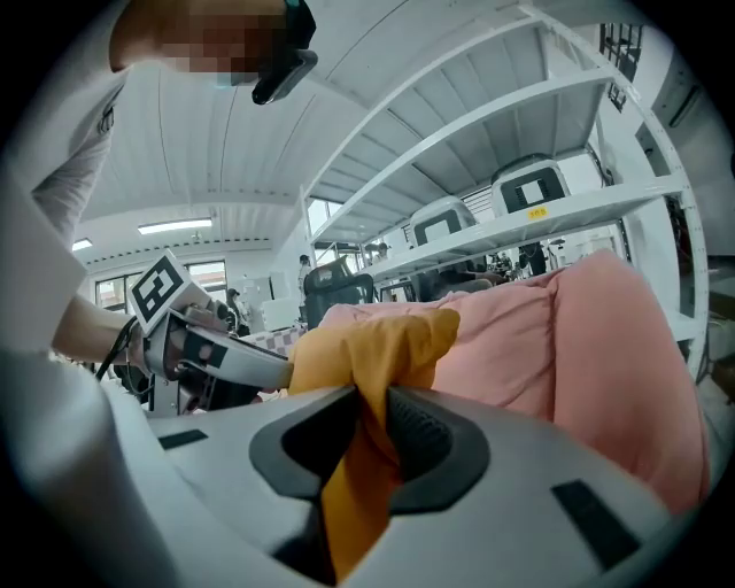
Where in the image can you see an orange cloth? (379, 346)
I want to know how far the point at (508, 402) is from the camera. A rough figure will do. 19 cm
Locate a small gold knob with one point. small gold knob not found
